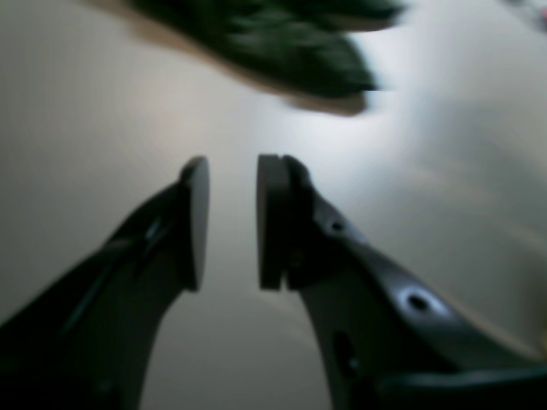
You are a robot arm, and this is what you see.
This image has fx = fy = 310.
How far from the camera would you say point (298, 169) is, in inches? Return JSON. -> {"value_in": 3.9}
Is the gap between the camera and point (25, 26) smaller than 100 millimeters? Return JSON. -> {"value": false}
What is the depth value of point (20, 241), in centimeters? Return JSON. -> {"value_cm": 19.1}
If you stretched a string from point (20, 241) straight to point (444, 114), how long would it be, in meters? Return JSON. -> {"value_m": 0.419}
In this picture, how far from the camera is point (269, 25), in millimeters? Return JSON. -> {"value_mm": 344}
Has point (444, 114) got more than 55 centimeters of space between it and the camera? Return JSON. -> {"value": false}
